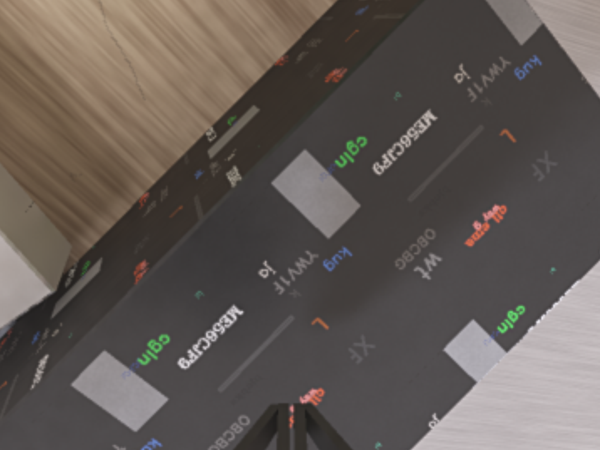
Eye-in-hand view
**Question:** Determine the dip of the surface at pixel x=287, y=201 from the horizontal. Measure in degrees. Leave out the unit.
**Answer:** 0

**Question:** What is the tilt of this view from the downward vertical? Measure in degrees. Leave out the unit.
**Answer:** 22

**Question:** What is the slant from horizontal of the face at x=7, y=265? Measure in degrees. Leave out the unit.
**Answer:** 0

